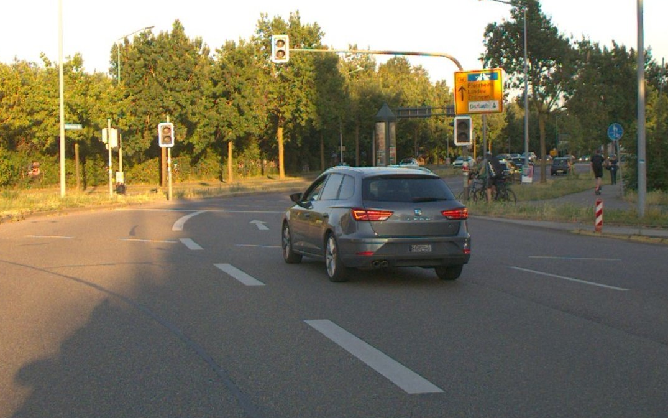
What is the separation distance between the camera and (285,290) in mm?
11751

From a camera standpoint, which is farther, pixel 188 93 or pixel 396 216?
pixel 188 93

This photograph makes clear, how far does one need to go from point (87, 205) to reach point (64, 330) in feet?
87.1

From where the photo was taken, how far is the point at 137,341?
8404mm

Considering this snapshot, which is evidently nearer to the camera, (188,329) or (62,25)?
(188,329)

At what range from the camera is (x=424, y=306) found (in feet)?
34.5

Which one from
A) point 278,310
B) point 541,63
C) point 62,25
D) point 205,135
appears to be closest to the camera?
point 278,310

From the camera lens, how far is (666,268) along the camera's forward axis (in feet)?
47.5

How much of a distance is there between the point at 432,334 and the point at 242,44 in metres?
71.5

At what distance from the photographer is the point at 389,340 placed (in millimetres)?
8511

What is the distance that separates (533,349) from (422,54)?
2914 cm

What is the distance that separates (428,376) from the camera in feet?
23.5

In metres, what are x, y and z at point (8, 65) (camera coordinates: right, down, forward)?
(-21.31, -8.91, 64.17)

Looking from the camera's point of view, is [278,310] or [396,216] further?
[396,216]

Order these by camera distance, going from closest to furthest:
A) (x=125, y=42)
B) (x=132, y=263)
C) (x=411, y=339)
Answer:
1. (x=411, y=339)
2. (x=132, y=263)
3. (x=125, y=42)

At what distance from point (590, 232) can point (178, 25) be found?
5070 centimetres

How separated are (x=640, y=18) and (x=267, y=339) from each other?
1918cm

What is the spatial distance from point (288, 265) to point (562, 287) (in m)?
4.28

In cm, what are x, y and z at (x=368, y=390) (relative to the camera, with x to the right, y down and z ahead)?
(22, 113, 666)

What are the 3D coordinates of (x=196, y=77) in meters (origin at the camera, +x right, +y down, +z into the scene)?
(-9.46, -8.59, 68.31)

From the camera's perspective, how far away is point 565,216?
26098 mm

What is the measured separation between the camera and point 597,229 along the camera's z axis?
22.1 m

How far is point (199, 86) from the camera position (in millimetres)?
72358
